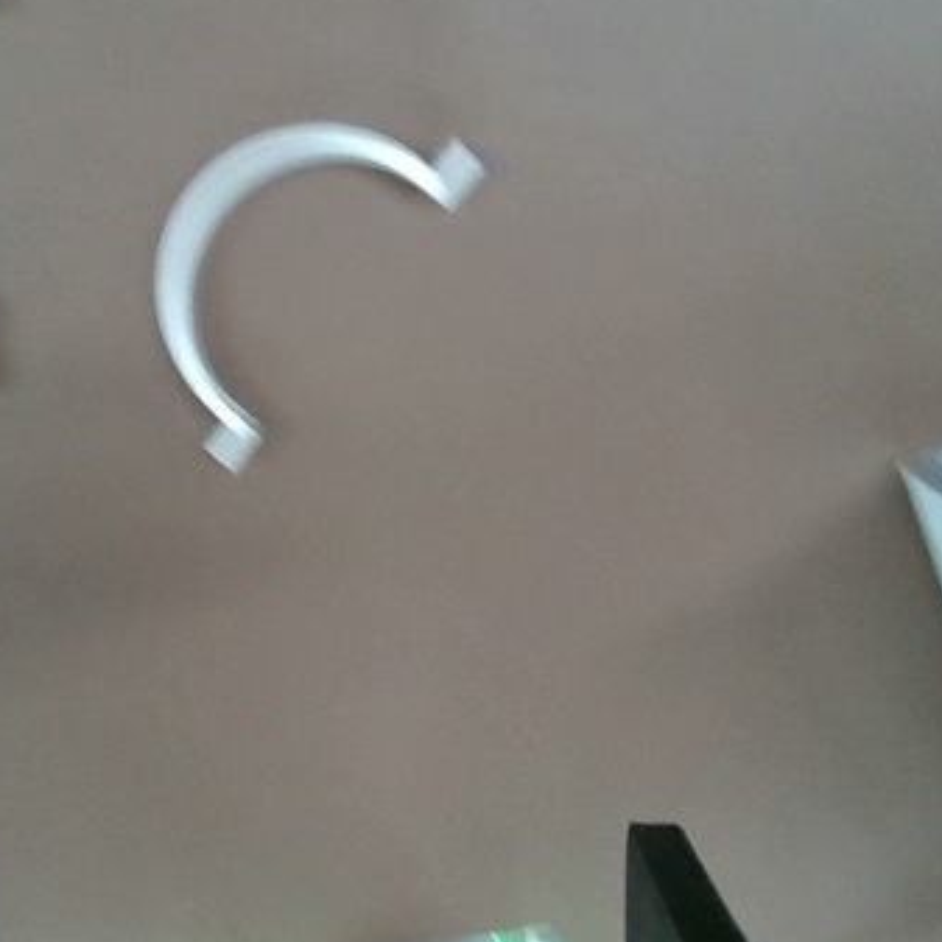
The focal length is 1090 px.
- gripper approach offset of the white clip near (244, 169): 37 centimeters.
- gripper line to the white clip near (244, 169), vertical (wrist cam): 16 centimeters up.
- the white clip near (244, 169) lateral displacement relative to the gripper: 6 centimeters to the left.
